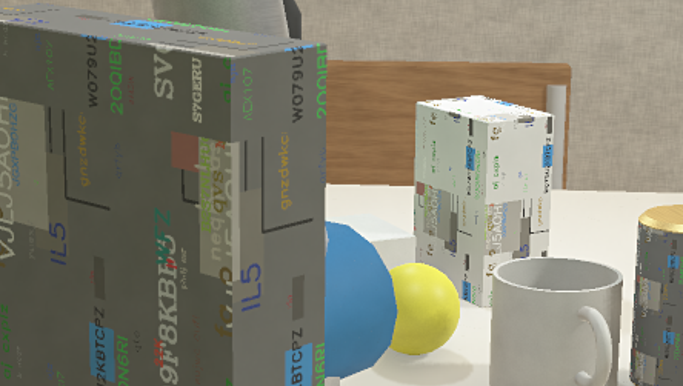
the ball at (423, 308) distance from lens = 1.234 meters
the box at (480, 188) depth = 1.368 meters
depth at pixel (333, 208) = 1.706 meters
